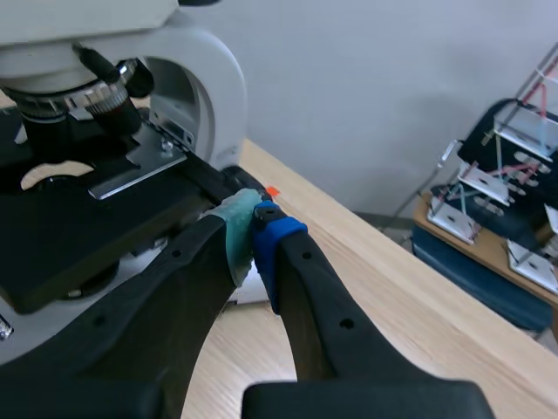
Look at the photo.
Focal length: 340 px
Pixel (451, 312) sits 46.8 cm from the camera.
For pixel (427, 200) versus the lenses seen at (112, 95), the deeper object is pixel (427, 200).
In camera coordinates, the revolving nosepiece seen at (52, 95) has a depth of 15.4 cm.
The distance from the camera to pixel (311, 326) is 7.0 cm.
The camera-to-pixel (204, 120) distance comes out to 25.1 cm.
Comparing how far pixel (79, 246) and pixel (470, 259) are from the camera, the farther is pixel (470, 259).
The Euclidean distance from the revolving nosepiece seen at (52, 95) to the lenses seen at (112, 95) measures 2.6 cm.
